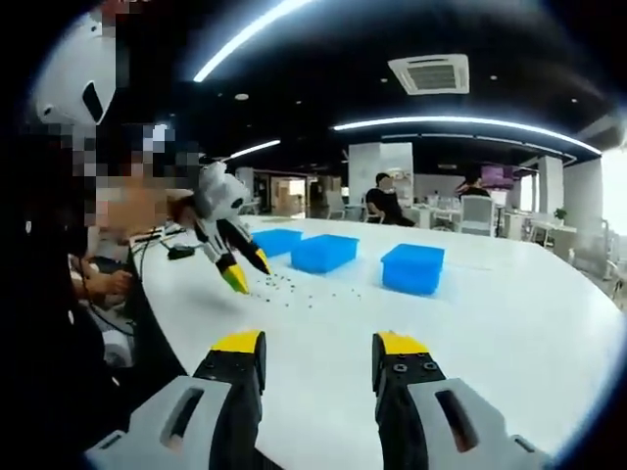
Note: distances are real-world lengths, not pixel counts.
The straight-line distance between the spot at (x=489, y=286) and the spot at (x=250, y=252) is 19.4 in.
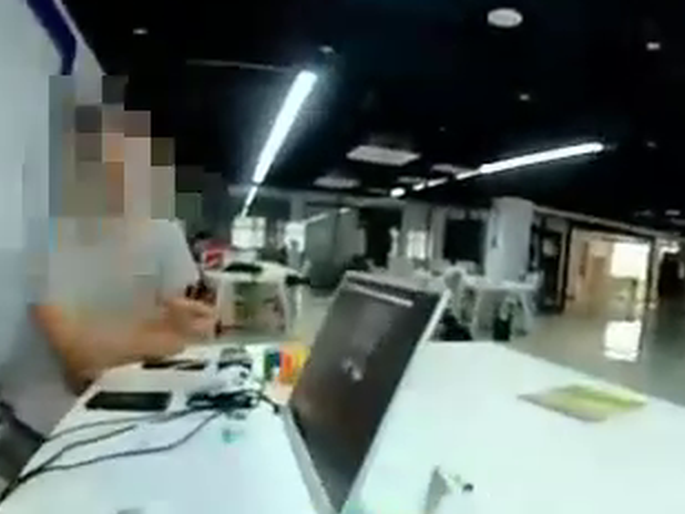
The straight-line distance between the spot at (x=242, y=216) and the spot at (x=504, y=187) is 116.6 in.
